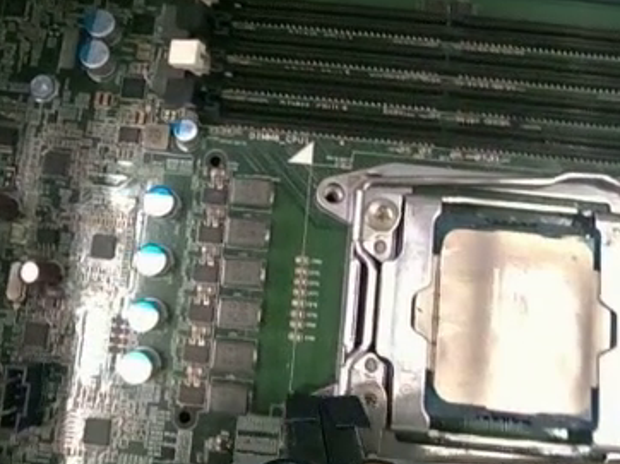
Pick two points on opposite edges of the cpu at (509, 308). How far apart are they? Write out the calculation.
Real size ≈ 4.5 cm
Edge pixels: (502, 412), (515, 231)
Size in the image = √((515 − 502)² + (412 − 231)²) = 181 px
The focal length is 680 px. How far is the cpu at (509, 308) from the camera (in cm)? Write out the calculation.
Depth = focal length × real size ÷ size in the image = 680 × 4.5 ÷ 181 = 16.9 cm
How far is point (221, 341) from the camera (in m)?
0.170
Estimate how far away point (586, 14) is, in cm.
19.2
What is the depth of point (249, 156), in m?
0.185
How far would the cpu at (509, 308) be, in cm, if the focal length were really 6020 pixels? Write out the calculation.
Depth = focal length × real size ÷ size in the image = 6020 × 4.5 ÷ 181 = 149.7 cm
